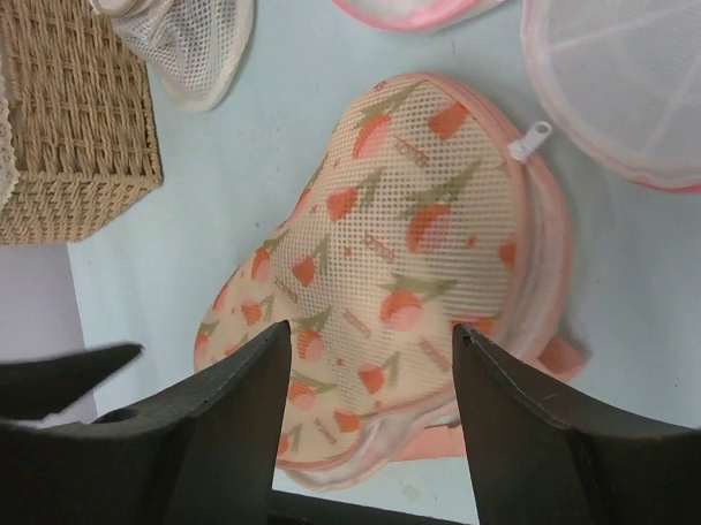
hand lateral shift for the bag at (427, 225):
1.1 inches right.
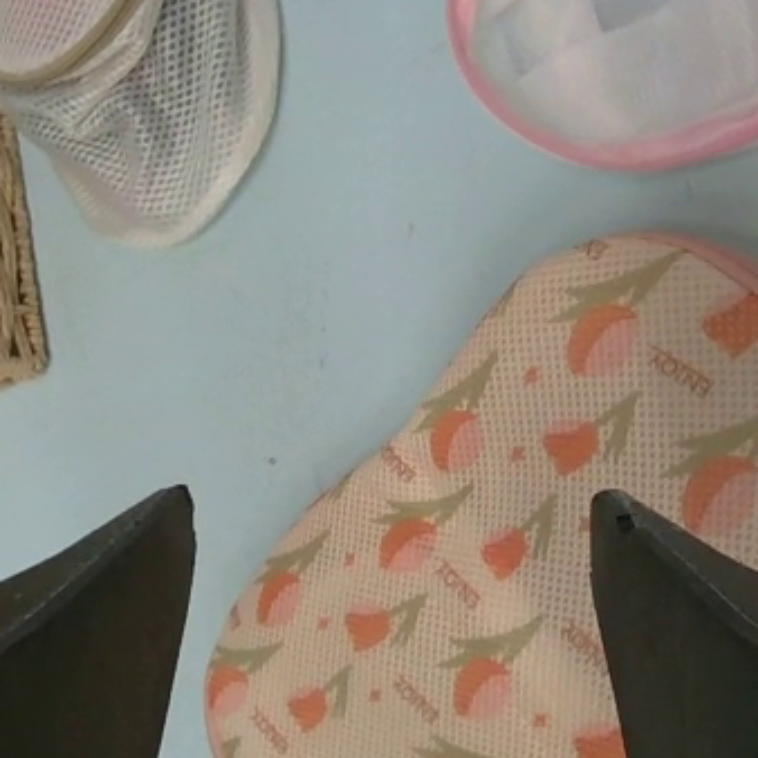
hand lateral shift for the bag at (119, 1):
4.7 inches left.
